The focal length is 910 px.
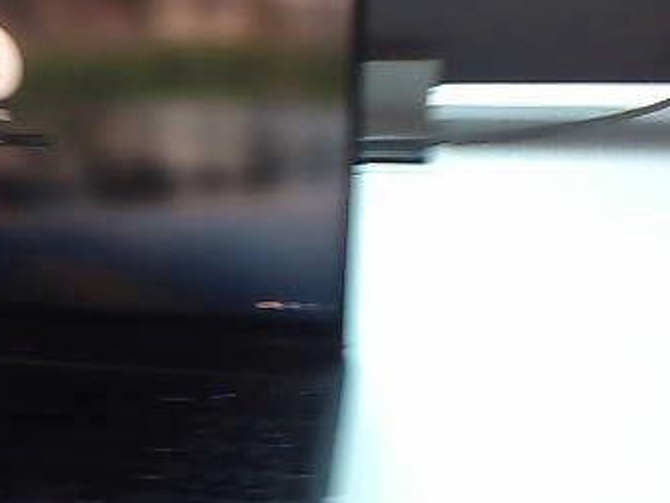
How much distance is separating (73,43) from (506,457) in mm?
278

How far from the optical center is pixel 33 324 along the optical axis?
1.594 ft

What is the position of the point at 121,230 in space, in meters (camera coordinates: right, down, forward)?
(-0.107, -0.011, 0.455)

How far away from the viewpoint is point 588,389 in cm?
49.0

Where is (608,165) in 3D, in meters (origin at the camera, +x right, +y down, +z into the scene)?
(0.210, -0.064, 0.741)

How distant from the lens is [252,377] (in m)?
0.46

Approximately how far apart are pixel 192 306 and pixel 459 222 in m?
0.25

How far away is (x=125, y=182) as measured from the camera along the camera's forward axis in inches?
17.40

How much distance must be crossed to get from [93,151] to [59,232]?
0.05m

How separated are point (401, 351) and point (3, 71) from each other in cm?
25.6

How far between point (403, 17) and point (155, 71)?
445mm

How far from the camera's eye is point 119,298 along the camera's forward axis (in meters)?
0.47

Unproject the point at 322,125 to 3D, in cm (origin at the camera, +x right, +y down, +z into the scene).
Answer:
(-0.6, -5.7, 42.1)

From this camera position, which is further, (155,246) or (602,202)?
(602,202)

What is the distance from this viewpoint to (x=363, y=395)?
48.3 cm

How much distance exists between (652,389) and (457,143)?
1.123 ft

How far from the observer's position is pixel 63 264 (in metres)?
0.47

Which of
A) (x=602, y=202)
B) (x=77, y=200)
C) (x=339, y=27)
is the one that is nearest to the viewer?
(x=339, y=27)

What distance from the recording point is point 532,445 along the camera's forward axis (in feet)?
1.47

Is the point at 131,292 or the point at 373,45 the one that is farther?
the point at 373,45

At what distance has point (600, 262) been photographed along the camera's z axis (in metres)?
0.61

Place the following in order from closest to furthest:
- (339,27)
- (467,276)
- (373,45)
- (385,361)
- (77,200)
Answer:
(339,27), (77,200), (385,361), (467,276), (373,45)

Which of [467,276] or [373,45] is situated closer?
[467,276]
